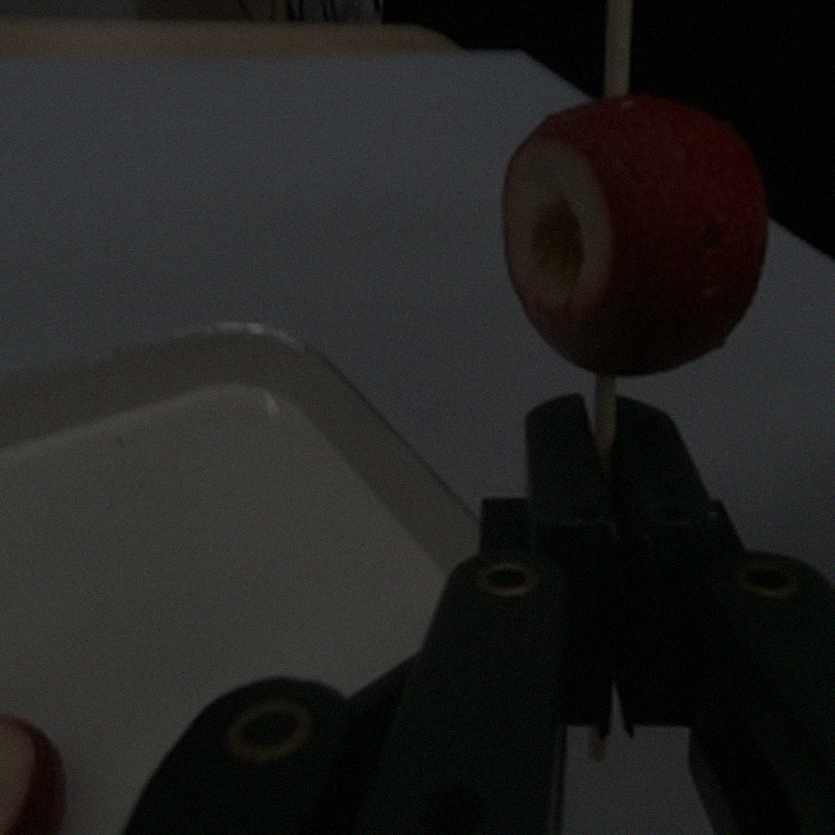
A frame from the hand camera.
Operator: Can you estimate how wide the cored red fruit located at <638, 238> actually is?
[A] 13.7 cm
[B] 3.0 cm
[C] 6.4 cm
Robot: [B] 3.0 cm
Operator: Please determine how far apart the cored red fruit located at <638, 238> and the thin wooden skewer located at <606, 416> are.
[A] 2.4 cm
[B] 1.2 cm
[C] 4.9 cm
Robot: [A] 2.4 cm
